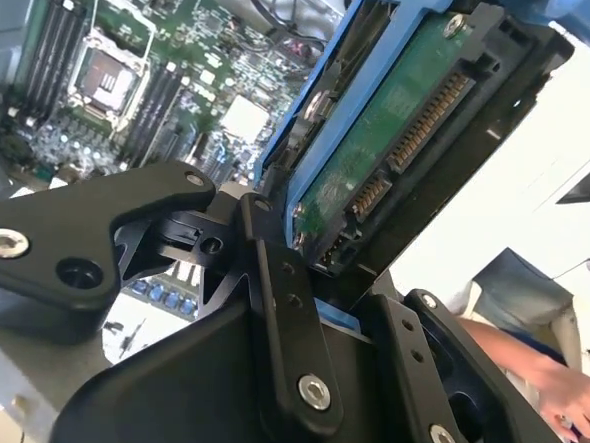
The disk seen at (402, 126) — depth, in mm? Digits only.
93
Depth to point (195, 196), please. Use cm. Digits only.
10.6
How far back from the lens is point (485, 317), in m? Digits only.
1.116
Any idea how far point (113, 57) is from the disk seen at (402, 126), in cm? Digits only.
45.4
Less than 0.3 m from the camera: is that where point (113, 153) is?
No.
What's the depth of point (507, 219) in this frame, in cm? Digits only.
60.6
